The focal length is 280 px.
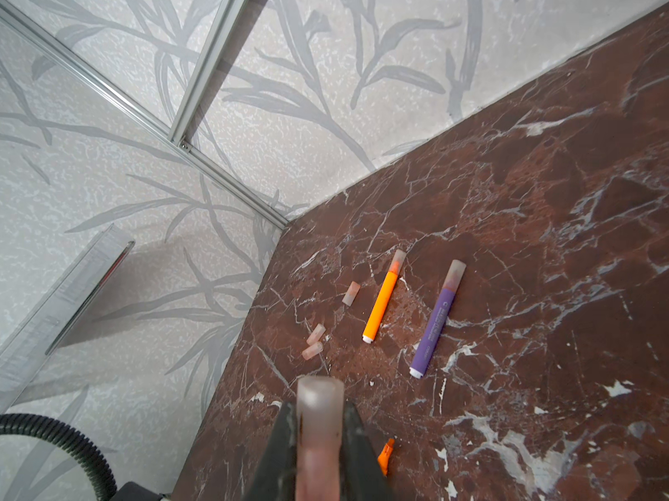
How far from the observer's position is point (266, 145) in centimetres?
71.7

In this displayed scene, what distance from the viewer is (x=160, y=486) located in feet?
2.009

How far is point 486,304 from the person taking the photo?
0.306 m

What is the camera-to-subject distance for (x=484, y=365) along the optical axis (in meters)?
0.277

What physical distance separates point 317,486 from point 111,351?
735 millimetres

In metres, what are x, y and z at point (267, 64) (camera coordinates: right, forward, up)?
(-0.135, 0.551, 0.345)

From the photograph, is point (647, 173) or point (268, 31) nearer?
point (647, 173)

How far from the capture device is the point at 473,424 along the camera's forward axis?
25.8 centimetres

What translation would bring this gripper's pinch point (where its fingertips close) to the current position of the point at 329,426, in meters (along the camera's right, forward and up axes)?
(0.006, -0.012, 0.003)

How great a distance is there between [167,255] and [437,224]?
0.661 meters

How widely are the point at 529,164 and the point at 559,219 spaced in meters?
0.091

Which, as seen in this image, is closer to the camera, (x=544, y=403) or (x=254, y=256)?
(x=544, y=403)

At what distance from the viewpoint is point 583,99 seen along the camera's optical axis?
13.86 inches

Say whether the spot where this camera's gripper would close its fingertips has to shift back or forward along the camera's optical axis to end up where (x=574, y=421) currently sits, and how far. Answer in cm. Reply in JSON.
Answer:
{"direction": "forward", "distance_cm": 12.2}

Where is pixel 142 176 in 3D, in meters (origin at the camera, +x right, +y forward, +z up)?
(-0.510, 0.711, 0.183)

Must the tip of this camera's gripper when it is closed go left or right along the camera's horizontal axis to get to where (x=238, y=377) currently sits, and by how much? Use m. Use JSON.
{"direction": "left", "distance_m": 0.207}

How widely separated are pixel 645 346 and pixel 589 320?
3.3 cm

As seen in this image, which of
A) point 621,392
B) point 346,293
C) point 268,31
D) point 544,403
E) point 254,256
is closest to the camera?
point 621,392

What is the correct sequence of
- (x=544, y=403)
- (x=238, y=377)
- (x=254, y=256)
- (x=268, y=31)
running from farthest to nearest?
(x=254, y=256)
(x=238, y=377)
(x=268, y=31)
(x=544, y=403)

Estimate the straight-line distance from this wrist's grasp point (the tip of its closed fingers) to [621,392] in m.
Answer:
0.236

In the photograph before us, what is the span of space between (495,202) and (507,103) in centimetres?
17.6

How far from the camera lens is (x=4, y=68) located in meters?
0.569

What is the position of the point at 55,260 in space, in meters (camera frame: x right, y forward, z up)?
(-0.605, 0.566, -0.019)

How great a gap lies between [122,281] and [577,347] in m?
0.805

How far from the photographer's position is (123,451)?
1.901 ft

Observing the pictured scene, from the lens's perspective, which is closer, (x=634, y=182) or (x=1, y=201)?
(x=634, y=182)

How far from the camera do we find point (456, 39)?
44.8cm
